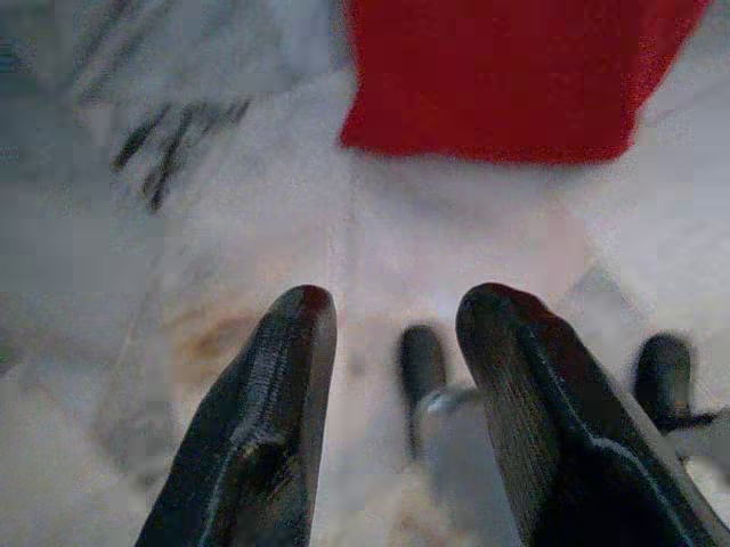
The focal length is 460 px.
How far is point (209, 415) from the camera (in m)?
0.062
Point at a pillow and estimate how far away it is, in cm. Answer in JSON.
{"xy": [512, 74], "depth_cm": 47.5}
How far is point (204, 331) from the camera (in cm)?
65.0
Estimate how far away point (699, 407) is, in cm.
62.0
